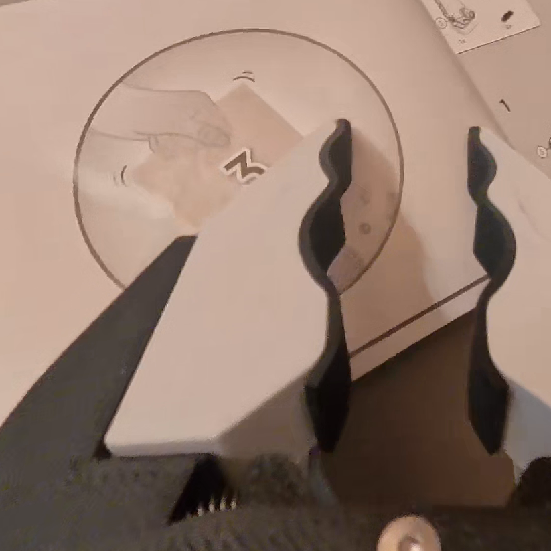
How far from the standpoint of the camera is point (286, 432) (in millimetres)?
74

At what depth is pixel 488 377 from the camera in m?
0.074

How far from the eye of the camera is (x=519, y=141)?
166 millimetres

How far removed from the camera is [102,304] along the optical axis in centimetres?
15.4

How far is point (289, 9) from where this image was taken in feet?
0.553

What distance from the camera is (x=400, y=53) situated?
0.550ft

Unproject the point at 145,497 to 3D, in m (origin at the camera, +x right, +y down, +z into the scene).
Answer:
(-0.012, 0.022, 0.068)

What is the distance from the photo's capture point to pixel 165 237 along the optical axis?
158 millimetres

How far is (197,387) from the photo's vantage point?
0.078 meters

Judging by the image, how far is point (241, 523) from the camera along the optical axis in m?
0.059
